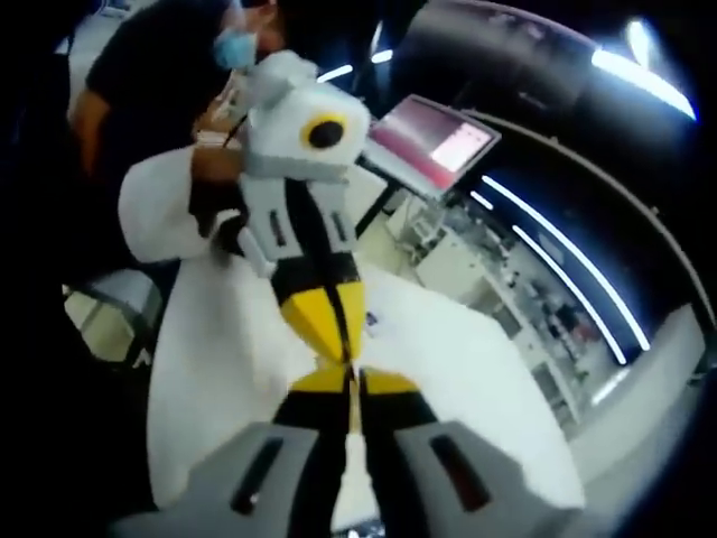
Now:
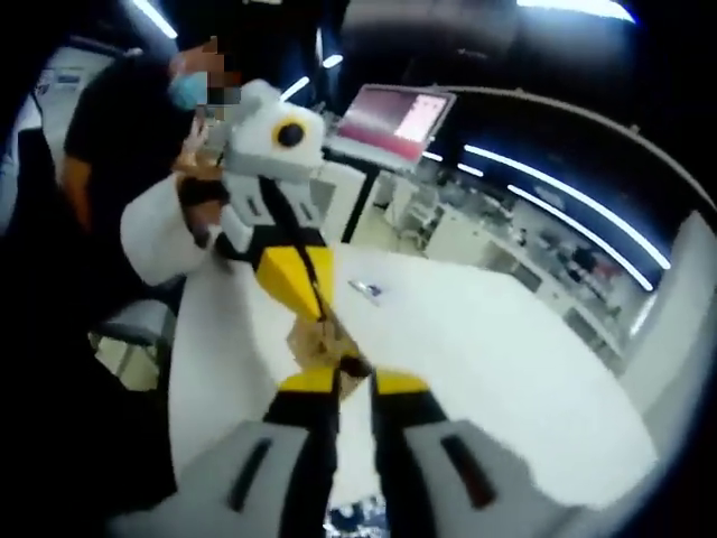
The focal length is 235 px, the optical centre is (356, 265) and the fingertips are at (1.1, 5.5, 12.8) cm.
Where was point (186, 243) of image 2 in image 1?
[188, 227]
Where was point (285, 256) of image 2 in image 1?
[313, 301]
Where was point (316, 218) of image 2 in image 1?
[350, 237]
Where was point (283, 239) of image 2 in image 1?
[312, 278]
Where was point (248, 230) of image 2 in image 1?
[270, 265]
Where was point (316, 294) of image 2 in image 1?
[343, 346]
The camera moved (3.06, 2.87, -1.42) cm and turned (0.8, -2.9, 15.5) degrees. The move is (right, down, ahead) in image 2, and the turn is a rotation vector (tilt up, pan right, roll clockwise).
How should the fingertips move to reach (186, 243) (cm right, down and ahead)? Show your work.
Match in image 1: (188, 227)
Lens distortion: too large to triangulate
Depth ≈ 19.6 cm
Right of the camera ≈ -17.6 cm
Down from the camera ≈ -2.3 cm
From the fingertips = (right, down, depth) − fingertips = (-17.6, -2.3, 19.6) − (1.1, 5.5, 12.8) = (-18.7, -7.8, 6.8) cm
If I closed now, would that point be between the fingertips? no
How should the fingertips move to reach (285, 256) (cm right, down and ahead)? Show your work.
Match in image 1: (313, 301)
Lens distortion: small
Without the rotation = (313, 301) rotated by (-0.8, 2.9, -15.5) degrees = (336, 313)
Parallax in y = 313 − 256 = 57 px
Pixels from centre = 313 − 265 = 48 px
Depth = (focal length × move down − pixels from centre × move ahead) / parallax = (235 × 2.87 − 48 × (-1.42)) / 57 = (674.45 − (-68.16)) / 57 = 742.61 / 57 = 13.0 cm
Right of the camera ≈ -4.1 cm
Down from the camera ≈ -0.6 cm
From the fingertips = (right, down, depth) − fingertips = (-4.1, -0.6, 13.0) − (1.1, 5.5, 12.8) = (-5.2, -6.1, 0.2) cm
If I closed now, would that point be between the fingertips? no
